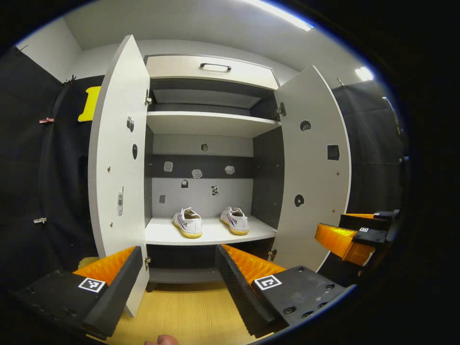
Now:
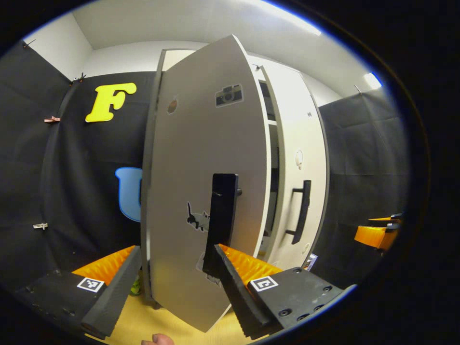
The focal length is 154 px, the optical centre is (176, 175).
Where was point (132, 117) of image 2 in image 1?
hidden
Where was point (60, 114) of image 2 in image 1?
[54, 115]
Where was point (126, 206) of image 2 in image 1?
hidden
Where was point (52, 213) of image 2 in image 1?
[50, 208]
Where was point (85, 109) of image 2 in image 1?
[77, 109]
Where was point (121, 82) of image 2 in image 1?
hidden
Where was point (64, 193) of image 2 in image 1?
[61, 189]
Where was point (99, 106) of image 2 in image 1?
[90, 107]
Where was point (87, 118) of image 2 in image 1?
[79, 118]
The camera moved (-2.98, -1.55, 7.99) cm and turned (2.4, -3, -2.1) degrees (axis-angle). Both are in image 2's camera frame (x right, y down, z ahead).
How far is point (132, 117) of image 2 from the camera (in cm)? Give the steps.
In image 1: hidden, so can't triangulate
Depth ≈ 83.8 cm
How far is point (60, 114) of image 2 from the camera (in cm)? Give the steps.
In image 1: (54, 115)
Lens distortion: too large to triangulate
Depth ≈ 74.6 cm
